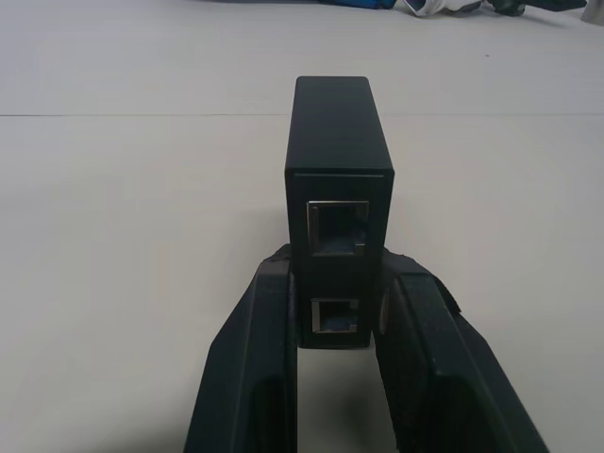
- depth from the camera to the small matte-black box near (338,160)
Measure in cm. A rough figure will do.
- 7 cm
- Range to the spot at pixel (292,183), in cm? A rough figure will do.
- 7 cm
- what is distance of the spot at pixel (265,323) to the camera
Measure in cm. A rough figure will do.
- 7 cm
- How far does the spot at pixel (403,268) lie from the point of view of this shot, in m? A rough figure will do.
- 0.08 m
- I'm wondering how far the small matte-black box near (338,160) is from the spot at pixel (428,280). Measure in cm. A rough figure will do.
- 3 cm
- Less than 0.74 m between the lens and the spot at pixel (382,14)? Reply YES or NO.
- YES
